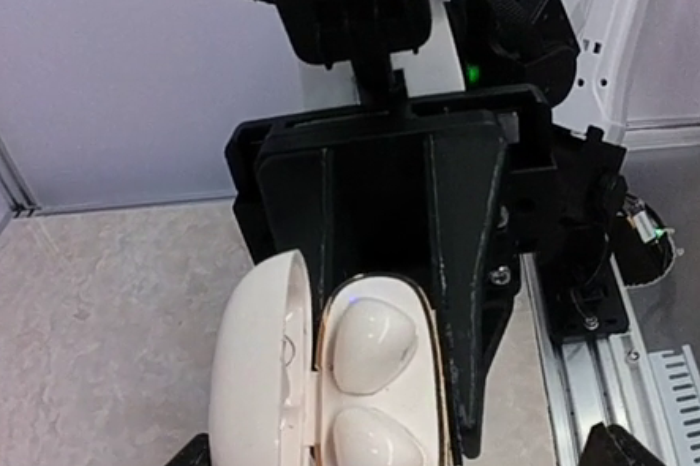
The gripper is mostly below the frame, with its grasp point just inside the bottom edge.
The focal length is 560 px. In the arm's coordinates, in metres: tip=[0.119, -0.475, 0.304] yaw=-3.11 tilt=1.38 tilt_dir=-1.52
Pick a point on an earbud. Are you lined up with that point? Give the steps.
Earbud: pixel (376, 337)
Going straight down, the gripper lands at: (408, 460)
Offset right in the picture ≈ -0.003 m
Offset up in the picture ≈ 0.014 m
Picture right, in the arm's axes = (cos(yaw), sin(yaw)) = (cos(-3.11), sin(-3.11)) = (-1.000, -0.032)
Picture up, in the arm's axes = (-sin(yaw), cos(yaw)) = (0.032, -1.000)
Move = offset right × picture right + offset up × picture up = -0.003 × (-1.000, -0.032) + 0.014 × (0.032, -1.000) = (0.003, -0.014) m
New position = tip + move = (0.119, -0.475) + (0.003, -0.014) = (0.122, -0.489) m
Distance to move = √(0.003² + (-0.014)²) = 0.014 m
Lined up (within 0.02 m)? 0.014 < 0.02, so yes
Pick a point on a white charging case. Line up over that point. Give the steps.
White charging case: pixel (278, 403)
Going straight down, the gripper lands at: (408, 460)
Offset right in the picture ≈ -0.015 m
Offset up in the picture ≈ -0.005 m, ignoring height (the point only appears above the landing spot because of the viewpoint)
Picture right, in the arm's axes = (cos(yaw), sin(yaw)) = (cos(-3.11), sin(-3.11)) = (-1.000, -0.032)
Picture up, in the arm's axes = (-sin(yaw), cos(yaw)) = (0.032, -1.000)
Move = offset right × picture right + offset up × picture up = -0.015 × (-1.000, -0.032) + (-0.005) × (0.032, -1.000) = (0.015, 0.005) m
New position = tip + move = (0.119, -0.475) + (0.015, 0.005) = (0.134, -0.470) m
Distance to move = √(0.015² + 0.005²) = 0.016 m
Lined up already (within 0.02 m)? 0.016 < 0.02, so yes
